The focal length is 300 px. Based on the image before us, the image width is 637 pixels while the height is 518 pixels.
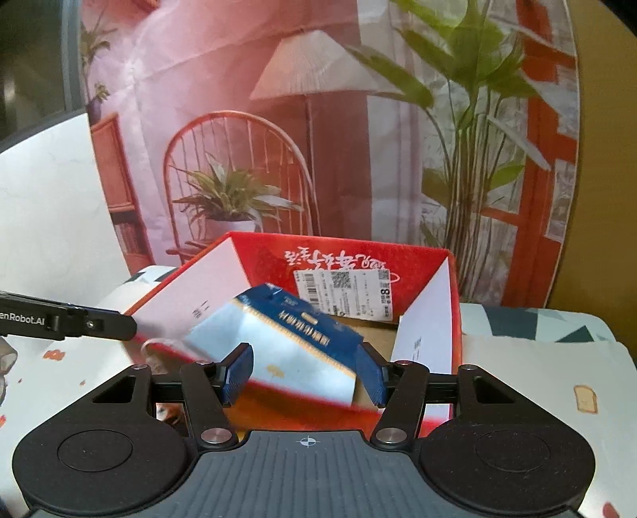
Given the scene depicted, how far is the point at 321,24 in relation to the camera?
0.376 meters

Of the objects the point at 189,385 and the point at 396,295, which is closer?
the point at 189,385

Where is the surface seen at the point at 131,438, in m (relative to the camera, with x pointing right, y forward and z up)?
(-0.037, 0.048, -0.034)

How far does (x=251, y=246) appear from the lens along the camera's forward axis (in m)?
0.419

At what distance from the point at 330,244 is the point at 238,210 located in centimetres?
35.6

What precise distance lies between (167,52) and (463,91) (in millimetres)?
630

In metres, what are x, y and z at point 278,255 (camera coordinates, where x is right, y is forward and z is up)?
(-0.036, 0.408, 0.032)

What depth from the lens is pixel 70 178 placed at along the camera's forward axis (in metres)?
0.830

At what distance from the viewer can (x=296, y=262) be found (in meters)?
0.402

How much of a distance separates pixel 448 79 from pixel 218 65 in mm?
442

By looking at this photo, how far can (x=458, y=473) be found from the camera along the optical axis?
0.131 ft

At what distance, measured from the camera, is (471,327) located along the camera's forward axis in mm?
386

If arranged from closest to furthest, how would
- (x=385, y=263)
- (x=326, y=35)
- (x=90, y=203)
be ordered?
(x=385, y=263)
(x=326, y=35)
(x=90, y=203)

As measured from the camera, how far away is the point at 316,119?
0.485m

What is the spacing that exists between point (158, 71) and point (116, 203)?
0.457 meters

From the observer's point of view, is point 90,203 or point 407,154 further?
point 90,203

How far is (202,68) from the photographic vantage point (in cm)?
48.9

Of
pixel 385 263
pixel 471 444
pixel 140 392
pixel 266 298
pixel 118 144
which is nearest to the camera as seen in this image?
pixel 471 444

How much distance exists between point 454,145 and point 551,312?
336 mm

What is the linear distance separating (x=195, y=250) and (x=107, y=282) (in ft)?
2.039

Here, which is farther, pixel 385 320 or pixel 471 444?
pixel 385 320

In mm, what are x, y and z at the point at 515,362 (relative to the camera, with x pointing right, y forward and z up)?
(277, 307, -110)

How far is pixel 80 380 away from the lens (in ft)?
1.130
